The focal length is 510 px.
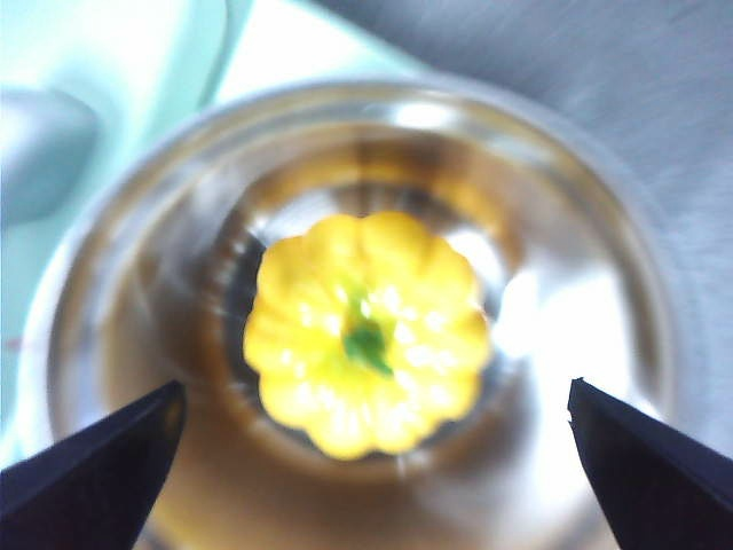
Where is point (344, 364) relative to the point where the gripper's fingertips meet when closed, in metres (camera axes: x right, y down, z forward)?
(-0.010, -0.003, 0.028)

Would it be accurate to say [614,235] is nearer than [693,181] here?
Yes

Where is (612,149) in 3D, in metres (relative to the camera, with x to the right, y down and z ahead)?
(0.112, -0.059, 0.246)

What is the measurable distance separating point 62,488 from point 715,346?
29.4 cm

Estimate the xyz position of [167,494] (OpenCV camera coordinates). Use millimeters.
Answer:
(-59, 63, 148)

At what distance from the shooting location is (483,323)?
152 millimetres

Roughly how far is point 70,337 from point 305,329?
0.058 m

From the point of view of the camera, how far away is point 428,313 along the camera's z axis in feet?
0.486

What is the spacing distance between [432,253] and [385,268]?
0.59 inches

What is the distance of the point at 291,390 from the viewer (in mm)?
152

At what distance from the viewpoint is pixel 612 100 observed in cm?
24.1

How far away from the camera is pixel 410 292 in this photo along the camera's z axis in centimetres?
14.7

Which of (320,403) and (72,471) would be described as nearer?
(72,471)

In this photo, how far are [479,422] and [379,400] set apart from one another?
0.062 metres

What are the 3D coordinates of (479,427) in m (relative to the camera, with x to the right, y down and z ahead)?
(0.040, 0.059, 0.198)

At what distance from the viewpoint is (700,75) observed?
0.239 metres

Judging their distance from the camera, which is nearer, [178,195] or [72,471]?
[72,471]

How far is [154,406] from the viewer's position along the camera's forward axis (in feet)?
0.353

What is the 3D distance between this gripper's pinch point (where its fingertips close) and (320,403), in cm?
3.5

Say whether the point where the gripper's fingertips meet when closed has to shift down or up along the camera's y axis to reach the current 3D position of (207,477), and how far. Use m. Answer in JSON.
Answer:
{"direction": "down", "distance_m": 0.034}

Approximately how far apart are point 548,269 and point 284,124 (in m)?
0.085

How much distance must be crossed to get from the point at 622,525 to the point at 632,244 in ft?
0.200

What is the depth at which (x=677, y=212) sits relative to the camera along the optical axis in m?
0.254

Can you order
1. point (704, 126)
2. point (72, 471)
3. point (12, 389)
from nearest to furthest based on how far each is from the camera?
1. point (72, 471)
2. point (12, 389)
3. point (704, 126)

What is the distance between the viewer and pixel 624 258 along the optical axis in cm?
12.6

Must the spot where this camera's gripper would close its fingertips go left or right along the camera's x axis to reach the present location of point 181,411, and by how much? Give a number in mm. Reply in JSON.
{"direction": "left", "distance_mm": 47}

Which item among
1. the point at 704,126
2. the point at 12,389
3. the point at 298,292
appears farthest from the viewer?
the point at 704,126
